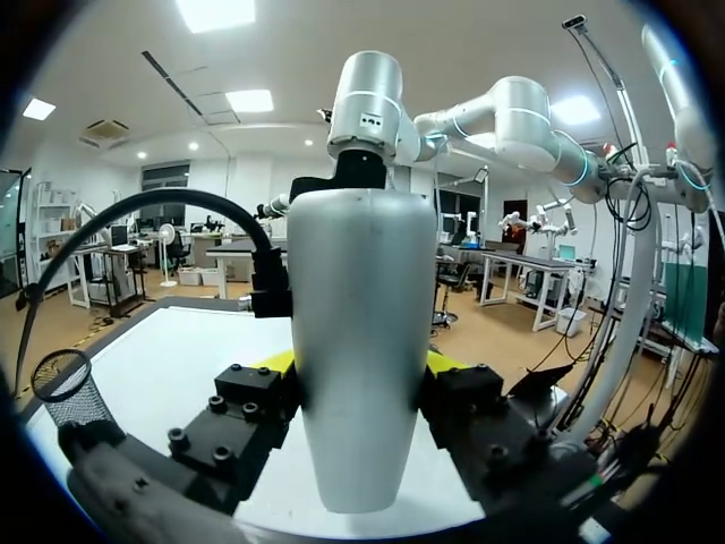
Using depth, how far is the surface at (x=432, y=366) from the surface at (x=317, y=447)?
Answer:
Somewhere around 2.5in.
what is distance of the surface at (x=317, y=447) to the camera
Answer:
About 3.2in.
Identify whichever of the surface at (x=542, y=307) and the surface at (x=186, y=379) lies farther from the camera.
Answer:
The farther one is the surface at (x=542, y=307).
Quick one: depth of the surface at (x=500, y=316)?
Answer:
Depth: 103.5in.
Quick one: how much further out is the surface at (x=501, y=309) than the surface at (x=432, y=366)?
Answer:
Around 110.3in, I think.
